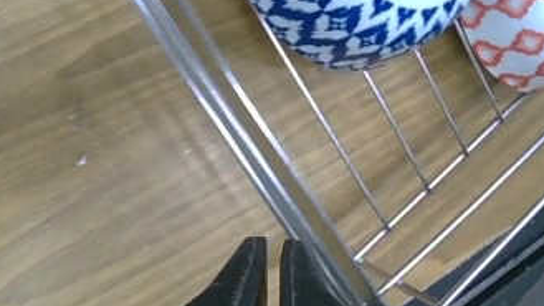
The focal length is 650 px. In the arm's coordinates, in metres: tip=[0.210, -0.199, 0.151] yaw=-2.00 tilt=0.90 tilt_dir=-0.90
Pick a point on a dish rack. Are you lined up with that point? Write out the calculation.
Dish rack: pixel (384, 167)
Spot straight below the gripper: (119, 188)
Gap right in the image ≈ 0.135 m
Gap up in the image ≈ 0.003 m
Image right, in the arm's axes = (cos(yaw), sin(yaw)) = (cos(-2.00), sin(-2.00)) = (-0.416, -0.909)
Image up, in the arm's axes = (-sin(yaw), cos(yaw)) = (0.909, -0.416)
Move = gap right × image right + gap up × image up = 0.135 × (-0.416, -0.909) + 0.003 × (0.909, -0.416) = (-0.053, -0.124) m
New position = tip + move = (0.210, -0.199) + (-0.053, -0.124) = (0.157, -0.323) m
Length of the move = √((-0.053)² + (-0.124)²) = 0.135 m
Lined up (within 0.02 m)? 0.135 ≥ 0.02, so no
